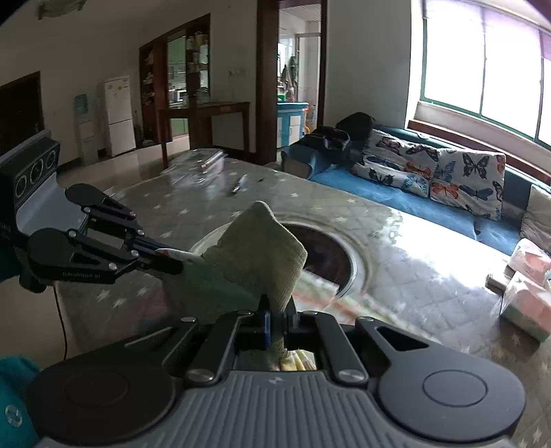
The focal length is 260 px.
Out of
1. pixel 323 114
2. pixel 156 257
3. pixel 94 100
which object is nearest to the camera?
pixel 156 257

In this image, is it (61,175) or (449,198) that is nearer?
(449,198)

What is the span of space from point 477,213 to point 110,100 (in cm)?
492.3

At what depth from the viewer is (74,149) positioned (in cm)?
335.9

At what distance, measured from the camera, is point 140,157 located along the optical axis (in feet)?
11.670

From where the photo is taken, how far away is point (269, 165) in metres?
2.708

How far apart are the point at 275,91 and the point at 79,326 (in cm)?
291.1

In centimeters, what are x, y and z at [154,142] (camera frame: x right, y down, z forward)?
(-226.0, -179.8, 419.9)

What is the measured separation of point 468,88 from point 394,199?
1.783 m

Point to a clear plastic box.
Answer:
(203,162)

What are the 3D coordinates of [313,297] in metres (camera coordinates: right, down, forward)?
(0.055, 0.083, 0.356)

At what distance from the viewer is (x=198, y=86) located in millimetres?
3041

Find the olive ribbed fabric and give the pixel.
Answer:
[258, 248]

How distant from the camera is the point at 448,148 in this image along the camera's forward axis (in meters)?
1.464

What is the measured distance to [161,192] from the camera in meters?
0.674

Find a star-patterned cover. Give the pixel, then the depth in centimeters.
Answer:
[396,255], 44.5 centimeters

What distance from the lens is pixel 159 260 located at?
22.8 cm

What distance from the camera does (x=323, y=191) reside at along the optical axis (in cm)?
68.4

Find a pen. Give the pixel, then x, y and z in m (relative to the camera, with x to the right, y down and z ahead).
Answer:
[239, 184], at (-0.097, -0.149, 0.698)

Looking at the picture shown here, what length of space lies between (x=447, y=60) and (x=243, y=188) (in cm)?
268.5

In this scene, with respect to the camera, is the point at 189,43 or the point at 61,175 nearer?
the point at 189,43
